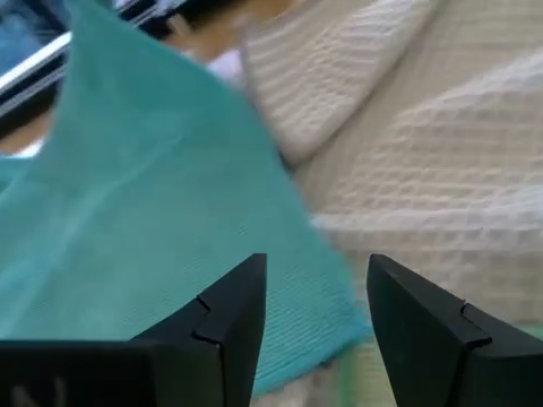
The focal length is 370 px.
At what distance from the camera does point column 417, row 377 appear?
Approx. 7.2cm.
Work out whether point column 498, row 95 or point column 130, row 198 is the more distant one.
Point column 130, row 198.
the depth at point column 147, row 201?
Approx. 21.8cm.
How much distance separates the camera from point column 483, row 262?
Approx. 11.6cm.
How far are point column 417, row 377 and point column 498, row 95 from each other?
Approx. 11.9cm.
